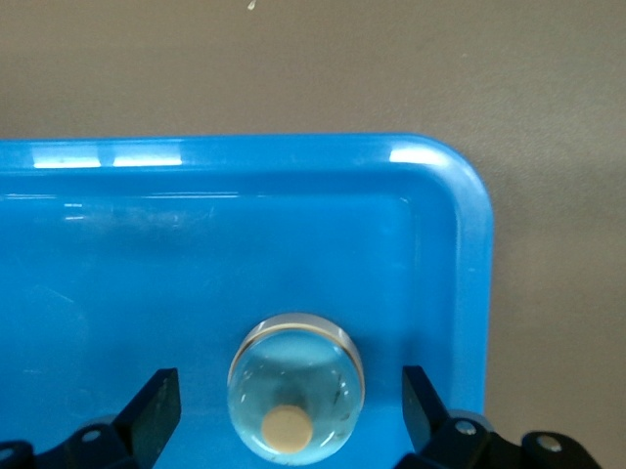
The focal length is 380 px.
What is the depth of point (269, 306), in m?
0.184
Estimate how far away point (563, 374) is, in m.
0.182
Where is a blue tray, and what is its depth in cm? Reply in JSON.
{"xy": [195, 244], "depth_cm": 18.2}
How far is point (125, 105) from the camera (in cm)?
17.8
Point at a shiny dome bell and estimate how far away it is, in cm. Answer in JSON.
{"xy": [296, 389], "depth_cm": 14.9}
